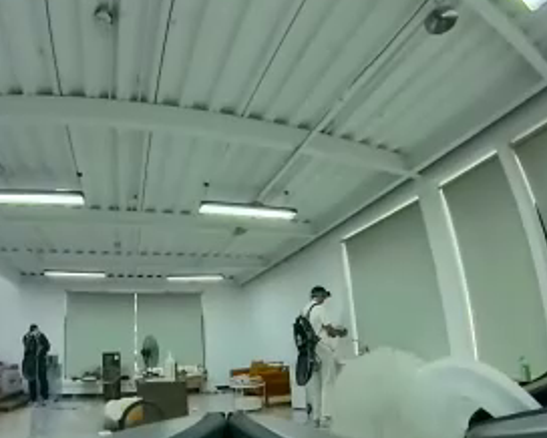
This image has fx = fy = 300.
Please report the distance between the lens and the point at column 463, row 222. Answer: Around 307.2cm.
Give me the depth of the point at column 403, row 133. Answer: Around 298.4cm.
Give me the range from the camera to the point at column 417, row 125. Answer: Its depth is about 287.7cm.
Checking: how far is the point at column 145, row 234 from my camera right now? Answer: I'd estimate 435.9cm.
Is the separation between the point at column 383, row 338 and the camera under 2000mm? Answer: No
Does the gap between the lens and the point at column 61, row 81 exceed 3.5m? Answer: No
